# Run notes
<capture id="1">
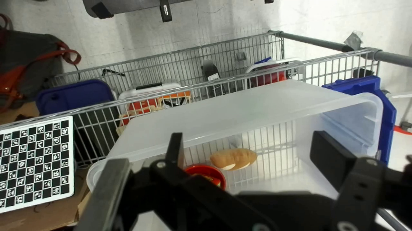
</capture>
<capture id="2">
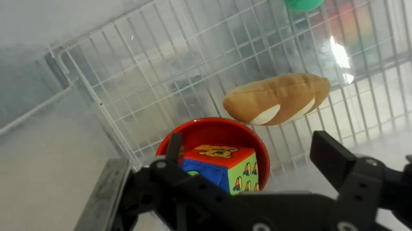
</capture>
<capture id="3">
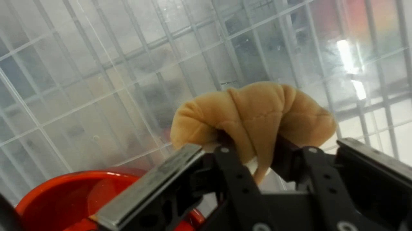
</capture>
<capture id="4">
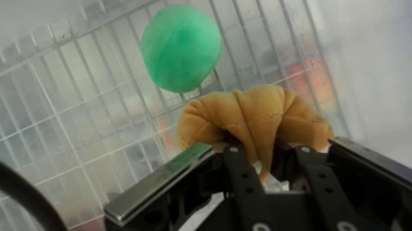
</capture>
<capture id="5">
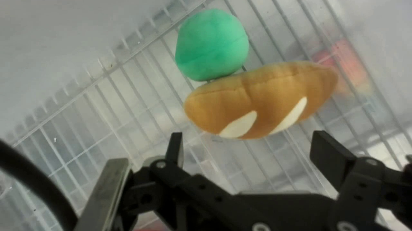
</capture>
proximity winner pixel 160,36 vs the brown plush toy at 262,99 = brown plush toy at 262,99
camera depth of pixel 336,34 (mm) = 243
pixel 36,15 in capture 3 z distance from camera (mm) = 184
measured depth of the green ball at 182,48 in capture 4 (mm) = 185
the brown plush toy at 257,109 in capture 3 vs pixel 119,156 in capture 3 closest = brown plush toy at 257,109 in capture 3
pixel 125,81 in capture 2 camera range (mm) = 350
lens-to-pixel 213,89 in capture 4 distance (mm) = 243
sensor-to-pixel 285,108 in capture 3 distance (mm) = 148
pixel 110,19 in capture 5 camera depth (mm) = 241
